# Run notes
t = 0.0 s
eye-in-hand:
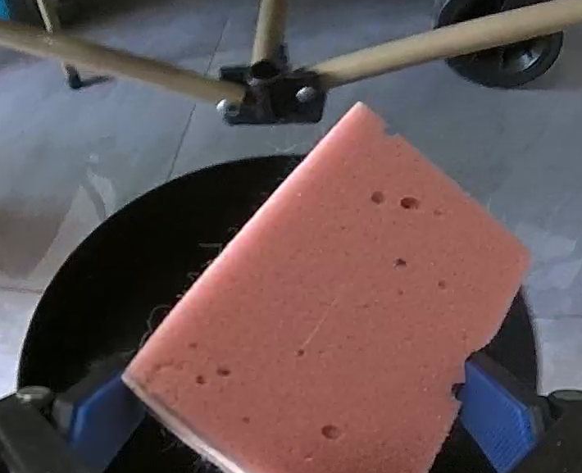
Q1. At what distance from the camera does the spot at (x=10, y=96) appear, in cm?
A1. 85.4 centimetres

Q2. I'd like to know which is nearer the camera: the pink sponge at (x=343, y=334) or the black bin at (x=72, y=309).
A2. the pink sponge

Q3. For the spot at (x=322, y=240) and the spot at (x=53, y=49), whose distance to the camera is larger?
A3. the spot at (x=53, y=49)

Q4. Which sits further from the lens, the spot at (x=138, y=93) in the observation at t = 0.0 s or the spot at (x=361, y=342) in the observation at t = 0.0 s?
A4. the spot at (x=138, y=93) in the observation at t = 0.0 s

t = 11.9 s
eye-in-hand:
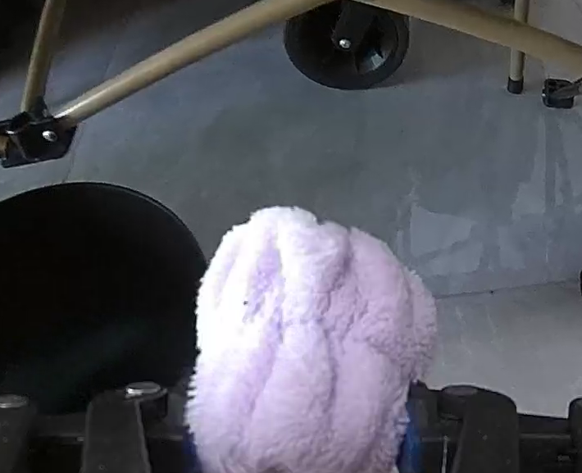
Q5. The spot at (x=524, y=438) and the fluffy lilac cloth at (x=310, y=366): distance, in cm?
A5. 3.7 centimetres

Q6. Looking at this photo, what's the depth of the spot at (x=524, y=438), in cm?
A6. 8.6 centimetres

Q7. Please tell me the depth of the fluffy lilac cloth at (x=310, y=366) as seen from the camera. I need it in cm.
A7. 9.9 centimetres

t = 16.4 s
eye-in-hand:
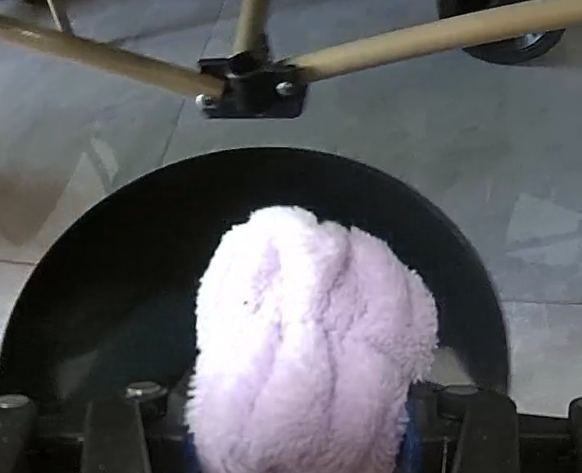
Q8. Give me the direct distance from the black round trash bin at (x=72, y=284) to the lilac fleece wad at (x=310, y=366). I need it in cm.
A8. 22.1 centimetres

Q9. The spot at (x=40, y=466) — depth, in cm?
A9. 8.3 centimetres

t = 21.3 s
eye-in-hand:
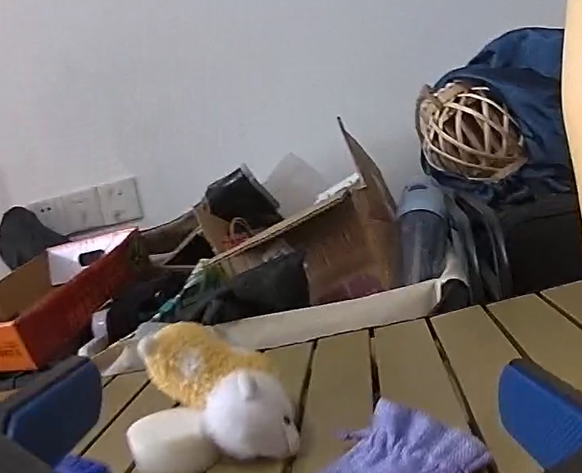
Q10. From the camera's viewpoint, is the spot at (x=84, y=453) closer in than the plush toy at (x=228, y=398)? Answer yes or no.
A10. no

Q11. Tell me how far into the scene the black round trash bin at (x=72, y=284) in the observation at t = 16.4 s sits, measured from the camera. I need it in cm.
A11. 29.0 centimetres

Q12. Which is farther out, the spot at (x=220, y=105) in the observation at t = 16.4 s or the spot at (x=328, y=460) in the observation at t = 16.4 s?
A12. the spot at (x=220, y=105) in the observation at t = 16.4 s

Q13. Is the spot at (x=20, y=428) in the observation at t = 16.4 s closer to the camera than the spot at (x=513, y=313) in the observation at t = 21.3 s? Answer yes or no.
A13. yes

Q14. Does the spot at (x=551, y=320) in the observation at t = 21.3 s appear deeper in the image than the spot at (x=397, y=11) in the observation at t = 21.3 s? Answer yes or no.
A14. no

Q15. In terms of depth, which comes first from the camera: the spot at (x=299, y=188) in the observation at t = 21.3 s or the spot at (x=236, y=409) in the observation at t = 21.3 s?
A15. the spot at (x=236, y=409) in the observation at t = 21.3 s

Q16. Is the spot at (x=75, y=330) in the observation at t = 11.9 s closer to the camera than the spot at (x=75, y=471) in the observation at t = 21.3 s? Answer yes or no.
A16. no

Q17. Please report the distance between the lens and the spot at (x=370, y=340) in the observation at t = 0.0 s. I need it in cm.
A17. 12.8 centimetres

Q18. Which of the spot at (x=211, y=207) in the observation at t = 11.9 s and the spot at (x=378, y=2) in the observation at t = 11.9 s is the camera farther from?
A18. the spot at (x=211, y=207) in the observation at t = 11.9 s

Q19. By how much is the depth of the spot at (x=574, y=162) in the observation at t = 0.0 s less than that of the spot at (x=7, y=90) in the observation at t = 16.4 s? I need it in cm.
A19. 14.8 centimetres

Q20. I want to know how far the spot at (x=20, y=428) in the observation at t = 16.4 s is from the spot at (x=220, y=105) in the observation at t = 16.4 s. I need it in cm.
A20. 21.7 centimetres

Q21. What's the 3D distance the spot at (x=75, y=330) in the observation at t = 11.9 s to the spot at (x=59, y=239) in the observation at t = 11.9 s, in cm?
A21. 9.7 centimetres

